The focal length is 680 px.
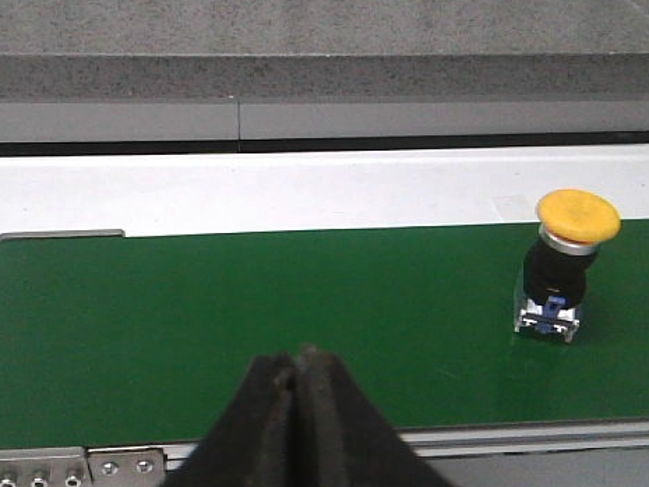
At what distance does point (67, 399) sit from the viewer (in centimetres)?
32.6

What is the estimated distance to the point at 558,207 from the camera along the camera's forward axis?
0.35 meters

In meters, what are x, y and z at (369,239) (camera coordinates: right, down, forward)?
(0.028, -0.003, 0.431)

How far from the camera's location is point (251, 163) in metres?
0.61

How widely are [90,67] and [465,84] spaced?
0.31 meters

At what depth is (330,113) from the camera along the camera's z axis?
61.2 cm

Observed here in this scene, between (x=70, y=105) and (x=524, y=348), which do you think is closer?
(x=524, y=348)

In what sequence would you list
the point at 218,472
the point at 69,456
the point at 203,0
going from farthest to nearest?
the point at 203,0 > the point at 69,456 > the point at 218,472

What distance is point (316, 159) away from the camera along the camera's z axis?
62.0 cm

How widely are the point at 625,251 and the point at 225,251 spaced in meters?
0.24

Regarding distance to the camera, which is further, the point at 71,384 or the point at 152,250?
the point at 152,250

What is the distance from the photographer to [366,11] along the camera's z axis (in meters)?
0.63

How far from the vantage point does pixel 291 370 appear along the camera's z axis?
10.8 centimetres

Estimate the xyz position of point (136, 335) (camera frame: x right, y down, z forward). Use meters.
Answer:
(-0.100, 0.049, 0.360)

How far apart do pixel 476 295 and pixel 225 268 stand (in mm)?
146

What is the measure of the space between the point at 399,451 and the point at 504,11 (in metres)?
0.63

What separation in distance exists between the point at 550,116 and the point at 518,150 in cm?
4.0

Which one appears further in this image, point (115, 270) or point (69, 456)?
point (115, 270)

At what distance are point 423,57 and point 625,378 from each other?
319 millimetres

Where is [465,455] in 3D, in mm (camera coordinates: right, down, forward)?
(68, 103, 339)

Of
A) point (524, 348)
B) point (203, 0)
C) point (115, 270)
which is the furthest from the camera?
point (203, 0)

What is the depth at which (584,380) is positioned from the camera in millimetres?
354

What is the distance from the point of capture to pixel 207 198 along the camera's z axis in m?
0.56
